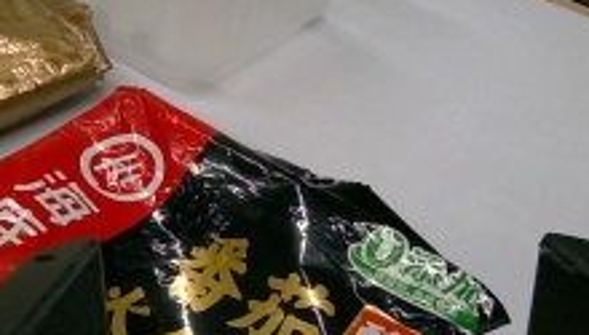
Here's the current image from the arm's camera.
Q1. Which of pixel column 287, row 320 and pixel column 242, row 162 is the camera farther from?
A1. pixel column 242, row 162

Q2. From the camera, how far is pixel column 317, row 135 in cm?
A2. 26.0 centimetres

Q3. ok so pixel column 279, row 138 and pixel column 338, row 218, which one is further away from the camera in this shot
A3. pixel column 279, row 138

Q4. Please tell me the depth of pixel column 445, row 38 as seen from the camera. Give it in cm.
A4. 35.1 centimetres

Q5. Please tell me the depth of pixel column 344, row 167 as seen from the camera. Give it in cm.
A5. 24.7 centimetres

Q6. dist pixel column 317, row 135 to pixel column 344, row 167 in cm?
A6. 2.2 centimetres

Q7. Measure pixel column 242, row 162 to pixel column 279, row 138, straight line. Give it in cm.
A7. 6.9 centimetres

